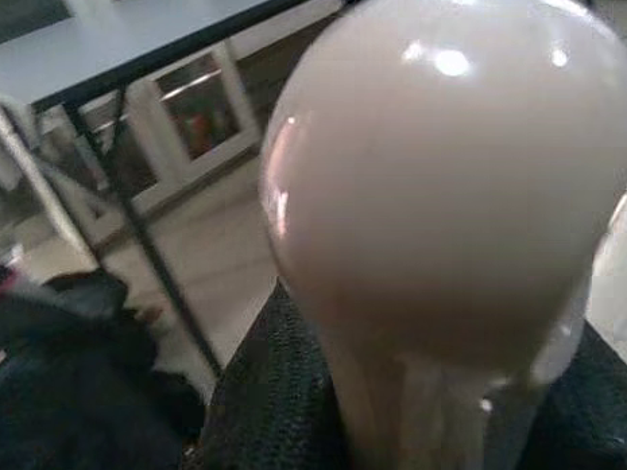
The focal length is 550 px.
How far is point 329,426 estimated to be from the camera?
0.207 feet

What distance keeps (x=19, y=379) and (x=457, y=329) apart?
1.06 meters

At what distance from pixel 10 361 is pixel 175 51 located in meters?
0.60

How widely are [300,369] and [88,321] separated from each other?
107.0 centimetres

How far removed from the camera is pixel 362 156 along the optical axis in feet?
0.19

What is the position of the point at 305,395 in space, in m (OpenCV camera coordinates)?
(-0.001, 0.018, 0.063)

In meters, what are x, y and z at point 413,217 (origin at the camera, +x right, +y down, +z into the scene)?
(0.010, -0.002, 0.056)

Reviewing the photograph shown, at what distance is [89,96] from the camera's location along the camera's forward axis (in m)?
0.75

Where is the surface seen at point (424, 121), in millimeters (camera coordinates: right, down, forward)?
(11, -12, 56)

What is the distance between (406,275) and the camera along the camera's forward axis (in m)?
0.06

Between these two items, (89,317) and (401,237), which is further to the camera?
(89,317)

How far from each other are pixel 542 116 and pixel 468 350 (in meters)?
0.03

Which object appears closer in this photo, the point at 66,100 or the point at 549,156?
the point at 549,156

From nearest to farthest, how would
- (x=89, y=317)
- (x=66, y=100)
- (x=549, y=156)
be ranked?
(x=549, y=156), (x=66, y=100), (x=89, y=317)

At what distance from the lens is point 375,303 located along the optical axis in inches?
2.39

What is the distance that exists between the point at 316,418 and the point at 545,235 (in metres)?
0.03

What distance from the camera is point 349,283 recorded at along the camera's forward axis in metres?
0.06

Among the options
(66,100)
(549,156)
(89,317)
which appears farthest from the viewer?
(89,317)

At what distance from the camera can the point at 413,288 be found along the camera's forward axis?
58 mm

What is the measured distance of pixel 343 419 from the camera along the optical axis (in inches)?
2.46

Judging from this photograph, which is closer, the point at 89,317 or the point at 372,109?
the point at 372,109

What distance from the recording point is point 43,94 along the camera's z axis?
71.0 centimetres
